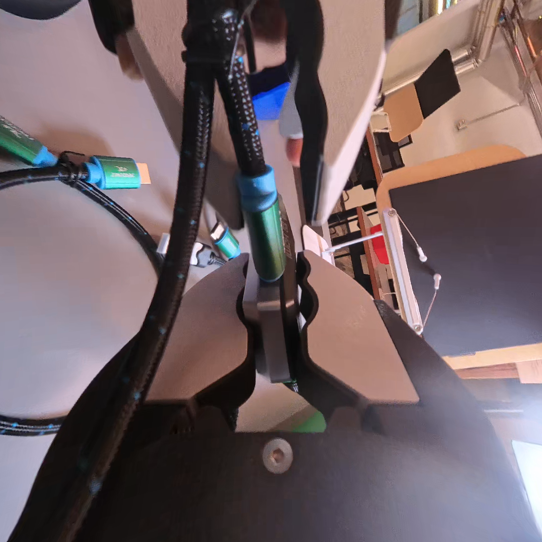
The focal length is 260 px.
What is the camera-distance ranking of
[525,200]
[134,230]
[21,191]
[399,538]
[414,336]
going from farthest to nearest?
[525,200] → [134,230] → [21,191] → [414,336] → [399,538]

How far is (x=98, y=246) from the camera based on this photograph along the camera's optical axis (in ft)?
0.545

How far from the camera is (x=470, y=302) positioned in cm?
40.7

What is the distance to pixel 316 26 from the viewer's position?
7.6cm

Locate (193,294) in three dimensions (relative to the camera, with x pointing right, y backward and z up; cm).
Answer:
(-2.9, -9.8, -0.9)

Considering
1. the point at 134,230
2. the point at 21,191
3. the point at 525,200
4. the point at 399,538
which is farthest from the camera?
the point at 525,200

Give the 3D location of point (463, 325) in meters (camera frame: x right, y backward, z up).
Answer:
(0.307, -0.407, -0.087)

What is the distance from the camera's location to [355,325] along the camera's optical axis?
0.083 meters

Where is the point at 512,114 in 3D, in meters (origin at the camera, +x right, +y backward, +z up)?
(3.581, -3.792, 2.319)

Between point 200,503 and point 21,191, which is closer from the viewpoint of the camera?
point 200,503

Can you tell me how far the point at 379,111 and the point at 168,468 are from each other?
104.66 inches

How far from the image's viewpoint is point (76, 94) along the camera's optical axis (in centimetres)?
17.6

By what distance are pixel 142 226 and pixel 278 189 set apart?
0.955ft

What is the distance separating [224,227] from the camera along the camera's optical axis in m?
0.249

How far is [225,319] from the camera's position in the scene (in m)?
0.086

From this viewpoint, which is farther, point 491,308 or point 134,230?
point 491,308

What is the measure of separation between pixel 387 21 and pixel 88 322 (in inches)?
7.46

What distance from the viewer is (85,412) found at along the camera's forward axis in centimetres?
6.1

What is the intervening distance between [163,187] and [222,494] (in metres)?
0.224

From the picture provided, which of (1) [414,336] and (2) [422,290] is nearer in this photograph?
(1) [414,336]

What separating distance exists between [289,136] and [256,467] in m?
0.129

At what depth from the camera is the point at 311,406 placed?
379 millimetres

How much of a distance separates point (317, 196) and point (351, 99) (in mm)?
30
